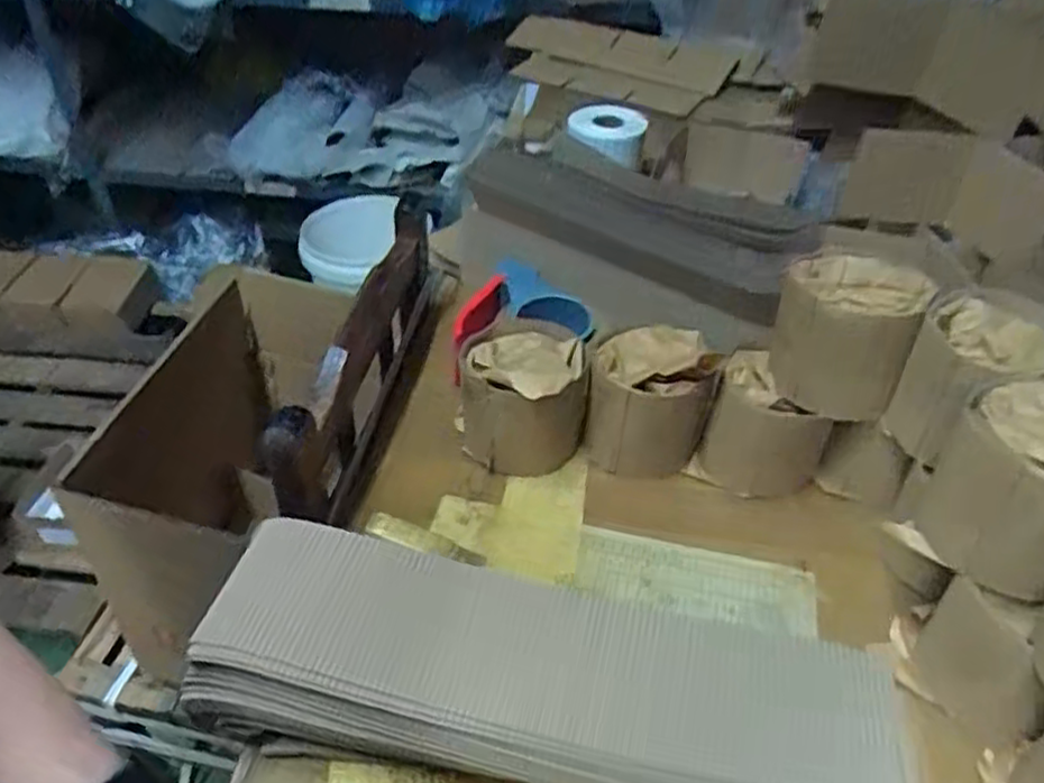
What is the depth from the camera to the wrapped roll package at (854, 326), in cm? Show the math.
Edge pixels: (872, 256), (819, 415)
Physical span across the view ≈ 12.8 cm
Span in pixels = √((872 − 819)² + (415 − 256)²) = 168 px
Focal length ≈ 790 px
Distance = focal length × physical span / span in pixels = 790 × 12.8 / 168 = 60.2 cm
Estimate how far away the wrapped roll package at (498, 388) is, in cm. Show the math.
Edge pixels: (519, 318), (519, 477)
Physical span across the view ≈ 13.8 cm
Span in pixels = 477 − 318 = 159 px
Distance = focal length × physical span / span in pixels = 790 × 13.8 / 159 = 68.6 cm
